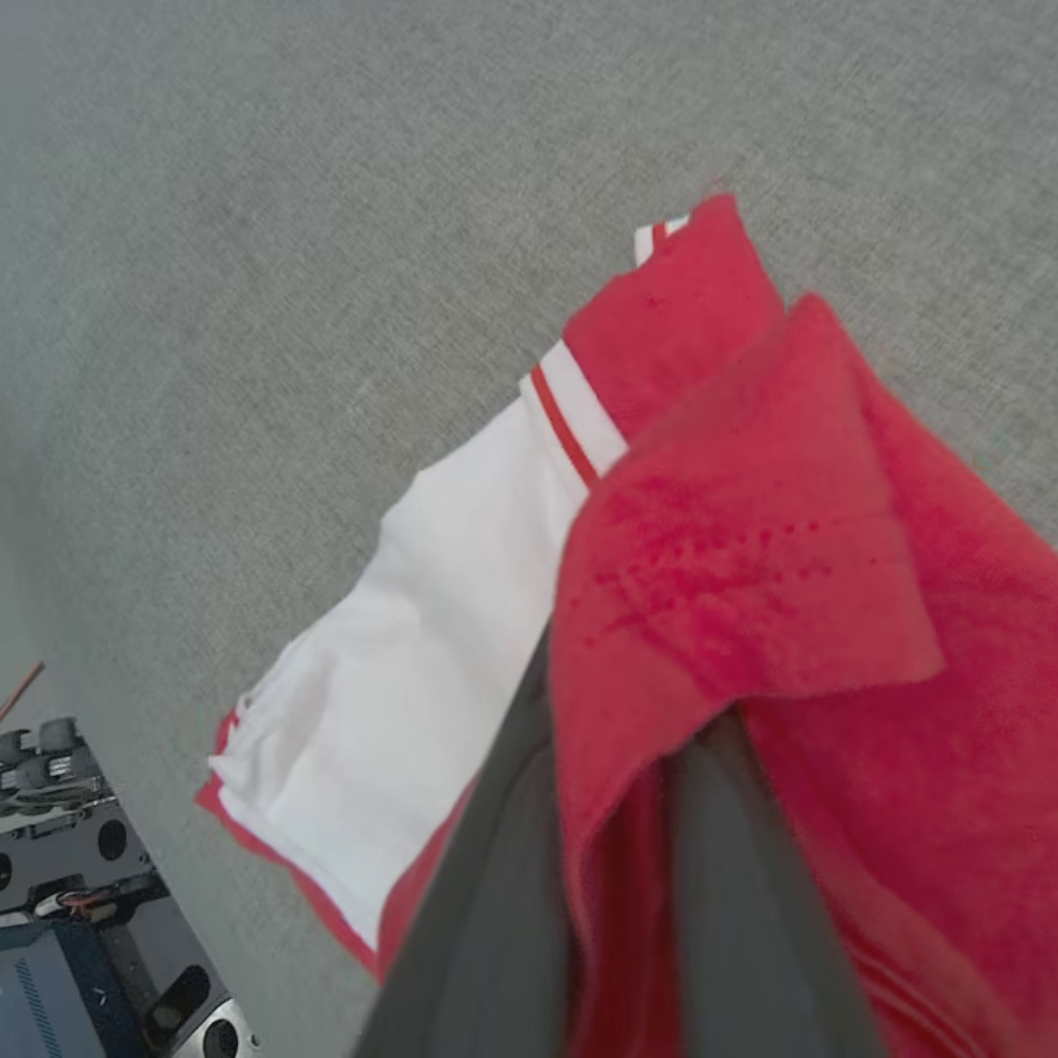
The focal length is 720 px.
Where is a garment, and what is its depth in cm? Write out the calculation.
Position in the image: (357, 729)
Endpoints: (289, 867), (684, 218)
Apparent size = sqrt((684 - 289)^2 + (867 - 218)^2) = 760 px
Physical size: about 17.3 cm
Depth = focal length * physical size / apparent size = 720 * 17.3 / 760 = 16.4 cm
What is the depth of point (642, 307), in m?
0.156
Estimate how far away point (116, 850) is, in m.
0.464
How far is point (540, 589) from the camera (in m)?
0.156
